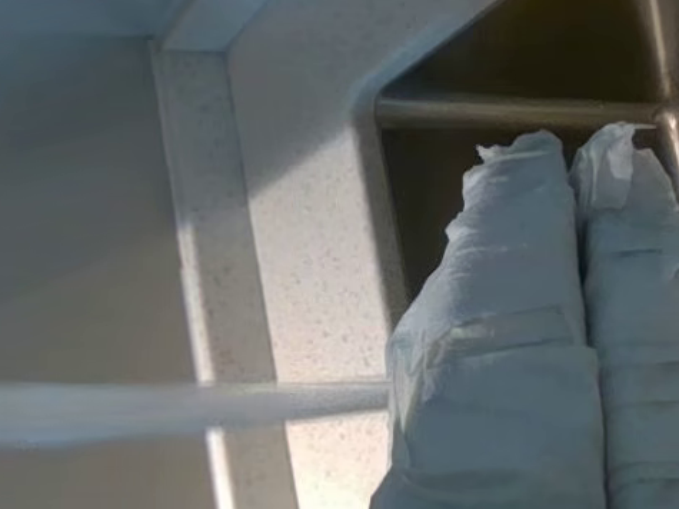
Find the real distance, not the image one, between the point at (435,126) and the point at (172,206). 220 mm.
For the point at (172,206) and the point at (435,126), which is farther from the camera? The point at (172,206).
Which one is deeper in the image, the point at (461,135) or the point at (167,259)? The point at (167,259).
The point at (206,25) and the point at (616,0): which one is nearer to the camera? The point at (616,0).
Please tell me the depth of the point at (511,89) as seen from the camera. 484 mm.
